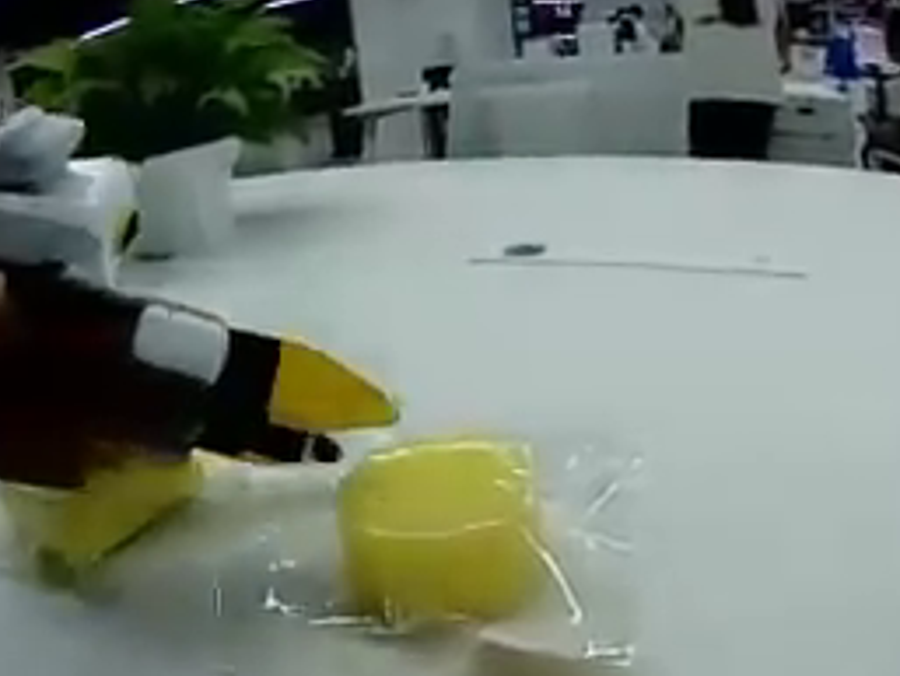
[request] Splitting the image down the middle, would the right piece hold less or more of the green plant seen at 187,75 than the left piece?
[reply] less
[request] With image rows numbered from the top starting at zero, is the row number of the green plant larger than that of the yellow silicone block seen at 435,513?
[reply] no
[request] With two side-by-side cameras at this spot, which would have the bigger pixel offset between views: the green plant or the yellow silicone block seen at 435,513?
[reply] the yellow silicone block
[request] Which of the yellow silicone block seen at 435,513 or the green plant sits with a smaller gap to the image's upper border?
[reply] the green plant
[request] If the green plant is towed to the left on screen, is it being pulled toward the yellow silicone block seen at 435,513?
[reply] no
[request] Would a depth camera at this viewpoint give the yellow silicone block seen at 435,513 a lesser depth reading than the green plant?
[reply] yes
